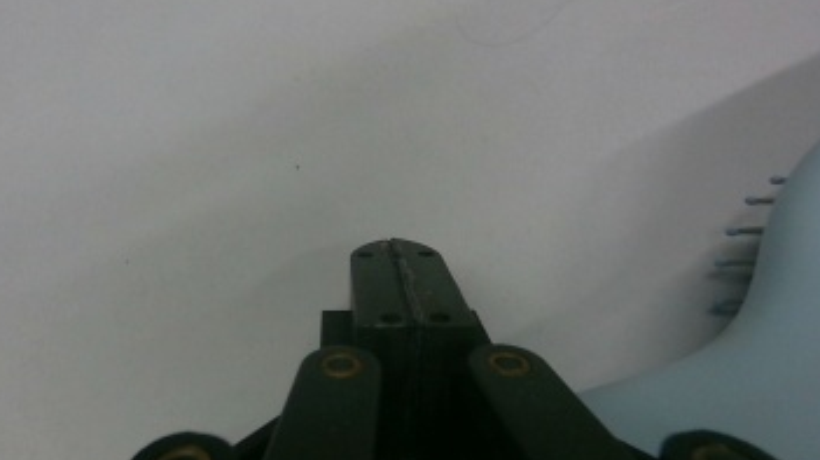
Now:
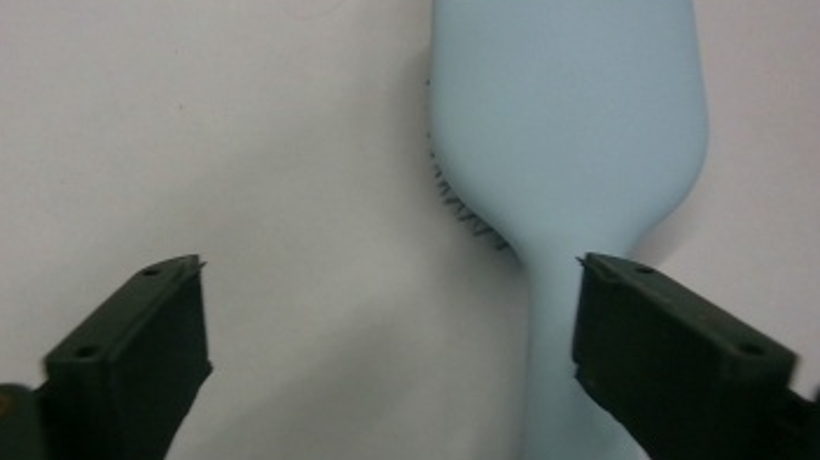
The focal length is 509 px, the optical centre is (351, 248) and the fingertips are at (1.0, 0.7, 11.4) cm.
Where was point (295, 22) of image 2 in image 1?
[472, 51]
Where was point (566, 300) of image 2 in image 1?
out of view
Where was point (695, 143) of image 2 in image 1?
out of view
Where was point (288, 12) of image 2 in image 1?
[462, 35]
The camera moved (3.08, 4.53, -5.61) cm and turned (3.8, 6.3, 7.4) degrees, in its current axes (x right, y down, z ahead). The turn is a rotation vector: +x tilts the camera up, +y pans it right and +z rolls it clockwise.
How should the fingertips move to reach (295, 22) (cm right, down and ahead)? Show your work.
Same point in image 1: (472, 51)
Lens distortion: small
Without the rotation = (472, 51) rotated by (-3.8, -6.3, -7.4) degrees = (389, 82)
Parallax in x = 389 - 295 = 94 px
Pixels from centre = 389 - 351 = 38 px
Depth = (focal length * move right - pixels from centre * move ahead) / parallax = (509 * 3.08 - 38 * (-5.61)) / 94 = (1567.72 - (-213.18)) / 94 = 1780.9 / 94 = 18.9 cm
Right of the camera = (x - centre x) * depth / focal length = (295 - 351) * 18.9 / 509 = -2.1 cm
Down from the camera = (y - centre y) * depth / focal length = (22 - 248) * 18.9 / 509 = -8.4 cm
From the fingertips = (right, down, depth) - fingertips = (-2.1, -8.4, 18.9) - (1.0, 0.7, 11.4) = (-3.1, -9.1, 7.5) cm
Between the fingers? no
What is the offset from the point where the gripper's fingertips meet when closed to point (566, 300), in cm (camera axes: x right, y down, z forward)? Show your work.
Same point in image 1: out of view, so can't triangulate
Estimated depth ≈ 12.1 cm
Right of the camera = (x - centre x) * depth / focal length = (566 - 351) * 12.1 / 509 = 5.1 cm
Down from the camera = (y - centre y) * depth / focal length = (300 - 248) * 12.1 / 509 = 1.2 cm
From the fingertips = (right, down, depth) - fingertips = (5.1, 1.2, 12.1) - (1.0, 0.7, 11.4) = (4.1, 0.5, 0.7) cm
Between the fingers? maybe
